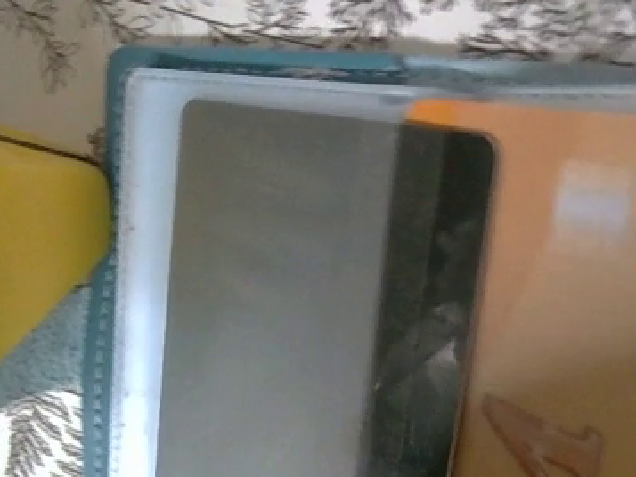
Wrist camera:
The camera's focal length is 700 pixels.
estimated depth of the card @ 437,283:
8.7 cm
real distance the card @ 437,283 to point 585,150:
2.5 cm
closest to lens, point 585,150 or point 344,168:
point 585,150
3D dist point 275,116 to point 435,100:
2.6 cm
